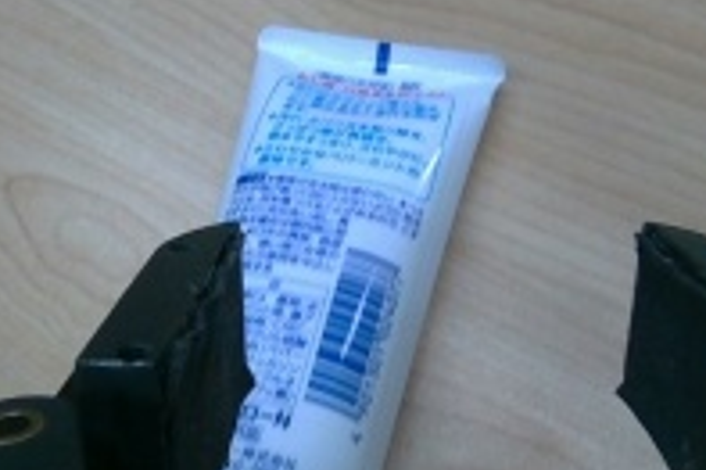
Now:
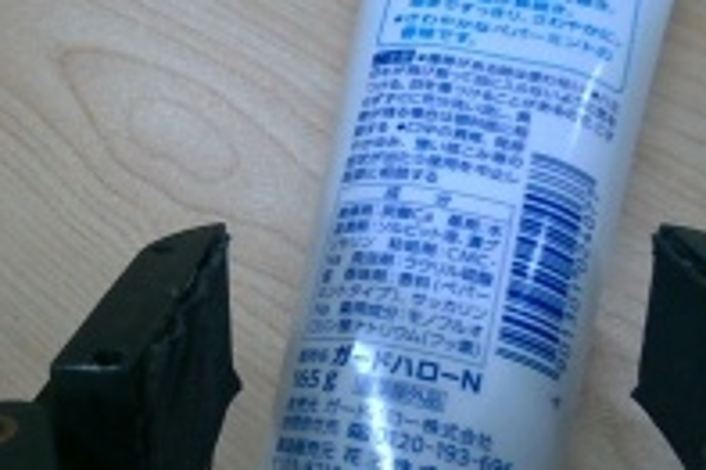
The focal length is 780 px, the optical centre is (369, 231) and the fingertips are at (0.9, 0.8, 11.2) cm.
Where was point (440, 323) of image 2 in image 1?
[263, 376]
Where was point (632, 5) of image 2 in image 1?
[441, 135]
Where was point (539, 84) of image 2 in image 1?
[358, 196]
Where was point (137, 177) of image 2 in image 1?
[61, 277]
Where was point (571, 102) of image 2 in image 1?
[382, 209]
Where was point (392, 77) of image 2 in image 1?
[248, 193]
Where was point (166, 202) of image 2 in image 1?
[82, 297]
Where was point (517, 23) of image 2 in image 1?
[347, 150]
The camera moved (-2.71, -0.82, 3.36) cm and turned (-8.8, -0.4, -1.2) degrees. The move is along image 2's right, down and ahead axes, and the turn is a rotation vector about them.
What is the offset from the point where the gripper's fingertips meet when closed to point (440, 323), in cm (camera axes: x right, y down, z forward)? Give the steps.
Match in image 1: (263, 376)
Lens distortion: small
Corrected for the turn = (263, 376) rotated by (8.8, 0.4, 1.2) degrees = (269, 252)
Parallax in x = 269 - 440 = -171 px
Pixels from centre = 269 - 369 = -100 px
Depth = (focal length * move right - pixels from centre * move ahead) / parallax = (780 * (-2.71) - (-100) * 3.36) / (-171) = (-2113.8 - (-336)) / (-171) = -1777.8 / (-171) = 10.4 cm
Right of the camera = (x - centre x) * depth / focal length = (440 - 369) * 10.4 / 780 = 0.9 cm
Down from the camera = (y - centre y) * depth / focal length = (323 - 231) * 10.4 / 780 = 1.2 cm
From the fingertips = (right, down, depth) - fingertips = (0.9, 1.2, 10.4) - (0.9, 0.8, 11.2) = (0.0, 0.4, -0.8) cm
Is that point where the fingertips would close? yes
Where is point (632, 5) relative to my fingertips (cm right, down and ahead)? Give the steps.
Match in image 1: (441, 135)
Lens distortion: small
Corrected for the turn = (441, 135) rotated by (8.8, 0.4, 1.2) degrees = (452, 12)
Parallax in x = 452 - 632 = -180 px
Pixels from centre = 452 - 369 = 83 px
Depth = (focal length * move right - pixels from centre * move ahead) / parallax = (780 * (-2.71) - 83 * 3.36) / (-180) = (-2113.8 - 278.88) / (-180) = -2392.68 / (-180) = 13.3 cm
Right of the camera = (x - centre x) * depth / focal length = (632 - 369) * 13.3 / 780 = 4.5 cm
Down from the camera = (y - centre y) * depth / focal length = (5 - 231) * 13.3 / 780 = -3.9 cm
From the fingertips = (right, down, depth) - fingertips = (4.5, -3.9, 13.3) - (0.9, 0.8, 11.2) = (3.6, -4.7, 2.1) cm
Is that point where the fingertips would close? no
